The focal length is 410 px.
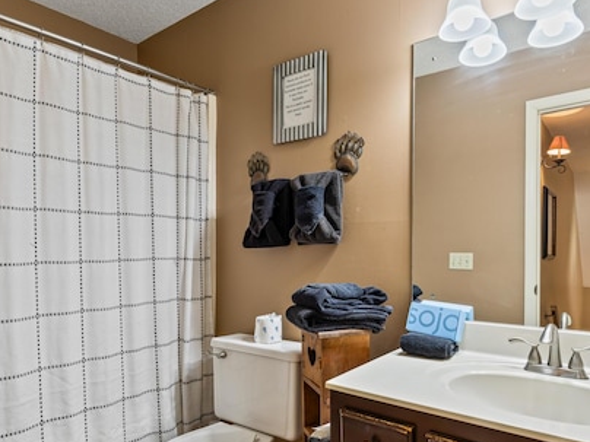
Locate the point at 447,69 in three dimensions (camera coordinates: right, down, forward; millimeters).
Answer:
(542, -532, 1495)

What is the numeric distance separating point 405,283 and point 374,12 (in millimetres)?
1070

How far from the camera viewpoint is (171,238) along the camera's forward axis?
205 centimetres

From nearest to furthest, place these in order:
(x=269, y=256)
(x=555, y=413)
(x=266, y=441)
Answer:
(x=555, y=413) → (x=266, y=441) → (x=269, y=256)

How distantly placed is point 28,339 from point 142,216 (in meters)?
0.67

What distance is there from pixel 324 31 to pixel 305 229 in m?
0.87

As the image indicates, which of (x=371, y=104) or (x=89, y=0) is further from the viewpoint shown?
(x=89, y=0)

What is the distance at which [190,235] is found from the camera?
6.95 ft

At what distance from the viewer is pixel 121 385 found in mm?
1799

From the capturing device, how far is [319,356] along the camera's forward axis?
1.37 meters

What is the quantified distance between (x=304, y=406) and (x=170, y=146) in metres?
1.37

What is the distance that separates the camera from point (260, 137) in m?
2.05

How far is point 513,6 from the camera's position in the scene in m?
1.39

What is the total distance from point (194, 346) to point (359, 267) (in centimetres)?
99

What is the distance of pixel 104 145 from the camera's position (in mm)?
1835

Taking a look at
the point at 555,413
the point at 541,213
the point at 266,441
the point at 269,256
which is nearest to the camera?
the point at 555,413

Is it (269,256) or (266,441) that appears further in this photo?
(269,256)

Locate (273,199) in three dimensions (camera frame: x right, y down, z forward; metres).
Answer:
(-0.09, -0.09, 1.82)

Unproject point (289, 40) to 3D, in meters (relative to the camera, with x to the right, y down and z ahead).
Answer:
(-0.02, -0.82, 1.96)

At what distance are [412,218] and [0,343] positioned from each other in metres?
1.56

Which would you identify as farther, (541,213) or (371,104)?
(371,104)

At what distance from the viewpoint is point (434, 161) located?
1504mm

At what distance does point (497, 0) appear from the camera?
1416 millimetres
